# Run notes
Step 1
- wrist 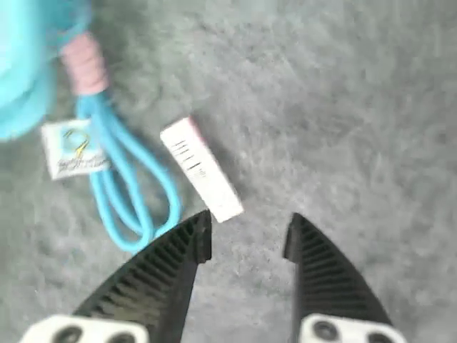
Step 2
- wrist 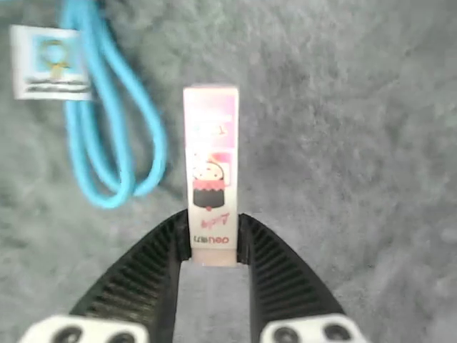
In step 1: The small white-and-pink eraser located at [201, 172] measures 19 millimetres across.
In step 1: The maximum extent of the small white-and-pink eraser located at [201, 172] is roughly 64 millimetres.
